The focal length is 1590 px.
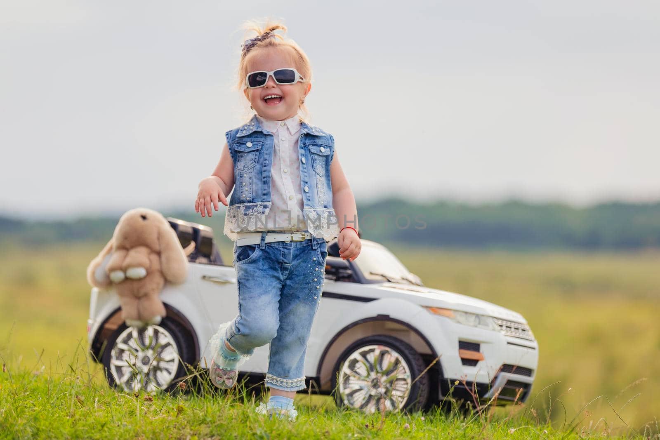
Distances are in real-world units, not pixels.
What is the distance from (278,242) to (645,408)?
35.5ft

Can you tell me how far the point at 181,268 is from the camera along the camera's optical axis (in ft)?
44.9

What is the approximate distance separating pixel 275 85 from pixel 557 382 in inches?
110

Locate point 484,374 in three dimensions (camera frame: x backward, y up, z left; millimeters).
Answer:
(-12875, -1256, -1254)

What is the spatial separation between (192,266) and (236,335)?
15.0ft

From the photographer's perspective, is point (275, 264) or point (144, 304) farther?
point (144, 304)

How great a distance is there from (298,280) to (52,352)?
4.46 m

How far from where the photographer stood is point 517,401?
13.7 metres

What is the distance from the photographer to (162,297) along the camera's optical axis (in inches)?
540

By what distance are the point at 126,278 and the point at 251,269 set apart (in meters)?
4.63

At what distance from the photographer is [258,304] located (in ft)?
30.1

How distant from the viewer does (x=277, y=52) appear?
30.9 feet

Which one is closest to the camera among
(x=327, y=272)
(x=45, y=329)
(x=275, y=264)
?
(x=275, y=264)

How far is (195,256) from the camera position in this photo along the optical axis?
592 inches

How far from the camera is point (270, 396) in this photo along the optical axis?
9789 mm

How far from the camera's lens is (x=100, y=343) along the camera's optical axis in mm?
14219

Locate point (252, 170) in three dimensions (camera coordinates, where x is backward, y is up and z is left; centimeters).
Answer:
(-934, 29, 46)

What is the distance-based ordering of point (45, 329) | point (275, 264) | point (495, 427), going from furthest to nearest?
point (45, 329) > point (495, 427) > point (275, 264)

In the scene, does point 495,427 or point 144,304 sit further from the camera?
point 144,304

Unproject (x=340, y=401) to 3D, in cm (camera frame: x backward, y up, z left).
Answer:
(-1264, -145, -8)

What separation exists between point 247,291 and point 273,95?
1167 mm

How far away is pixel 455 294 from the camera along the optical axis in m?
14.1
